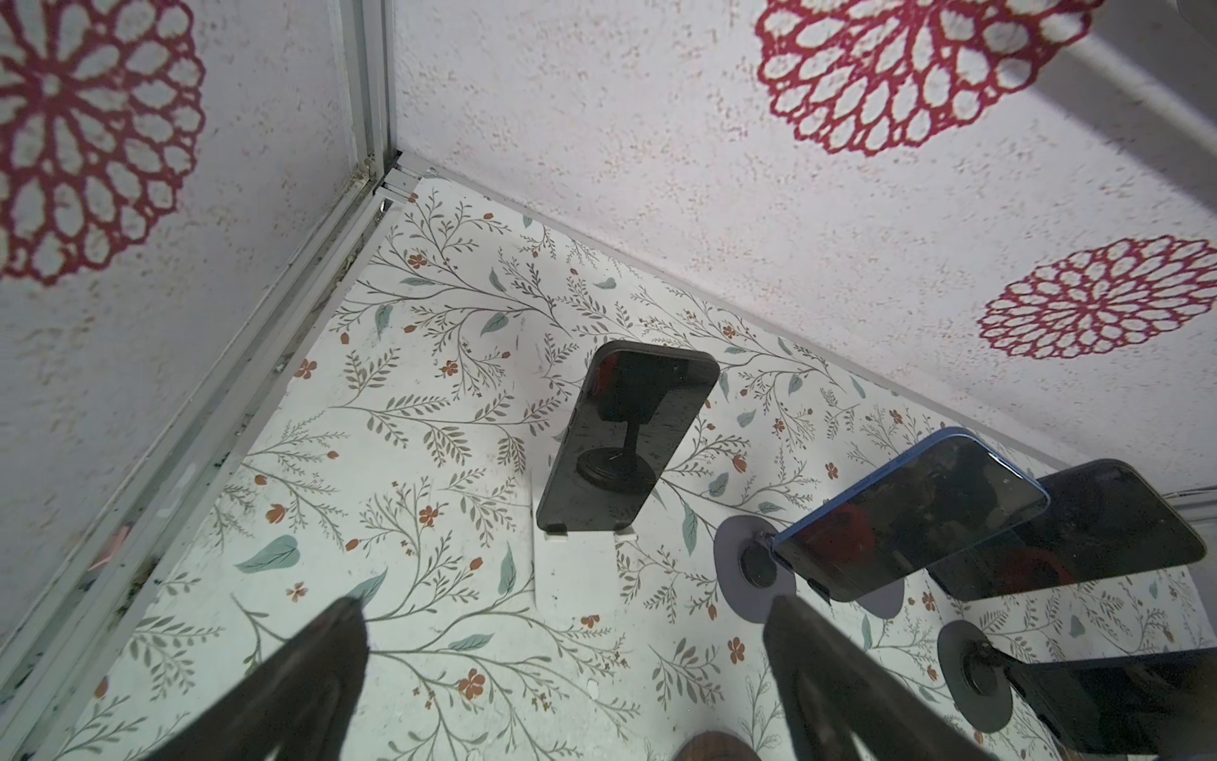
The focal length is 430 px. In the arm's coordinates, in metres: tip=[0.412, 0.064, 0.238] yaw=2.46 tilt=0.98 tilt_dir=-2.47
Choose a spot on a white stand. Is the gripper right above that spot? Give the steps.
White stand: pixel (572, 559)
Spot straight below the gripper: (476, 615)
Offset right in the picture ≈ 0.065 m
Offset up in the picture ≈ 0.034 m
Picture right, in the arm's axes = (cos(yaw), sin(yaw)) = (cos(2.46), sin(2.46)) = (-0.777, 0.630)
Picture up, in the arm's axes = (-sin(yaw), cos(yaw)) = (-0.630, -0.777)
Move = offset right × picture right + offset up × picture up = 0.065 × (-0.777, 0.630) + 0.034 × (-0.630, -0.777) = (-0.072, 0.015) m
Goal = tip + move = (0.412, 0.064) + (-0.072, 0.015) = (0.340, 0.079) m
Distance to move = √((-0.072)² + 0.015²) = 0.074 m
Lined up (within 0.02 m)? 0.074 ≥ 0.02, so no
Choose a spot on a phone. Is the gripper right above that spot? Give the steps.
Phone: pixel (948, 495)
Spot straight below the gripper: (476, 615)
Offset right in the picture ≈ 0.257 m
Offset up in the picture ≈ 0.058 m
Picture right, in the arm's axes = (cos(yaw), sin(yaw)) = (cos(2.46), sin(2.46)) = (-0.777, 0.630)
Picture up, in the arm's axes = (-sin(yaw), cos(yaw)) = (-0.630, -0.777)
Move = offset right × picture right + offset up × picture up = 0.257 × (-0.777, 0.630) + 0.058 × (-0.630, -0.777) = (-0.236, 0.117) m
Goal = tip + move = (0.412, 0.064) + (-0.236, 0.117) = (0.176, 0.181) m
Distance to move = √((-0.236)² + 0.117²) = 0.263 m
Lined up (within 0.02 m)? 0.263 ≥ 0.02, so no
